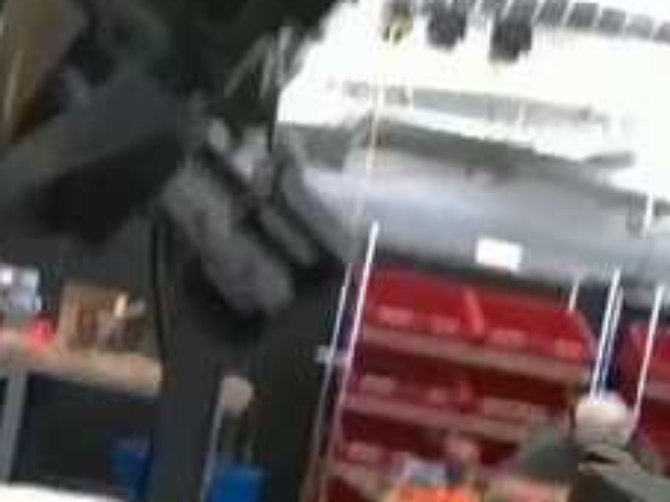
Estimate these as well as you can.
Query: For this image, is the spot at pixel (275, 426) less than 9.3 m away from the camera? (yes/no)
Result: Yes
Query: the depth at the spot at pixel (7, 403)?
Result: 2.62 m
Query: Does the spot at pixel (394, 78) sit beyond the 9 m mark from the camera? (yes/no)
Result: No
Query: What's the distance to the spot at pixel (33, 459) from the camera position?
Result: 2.81 m
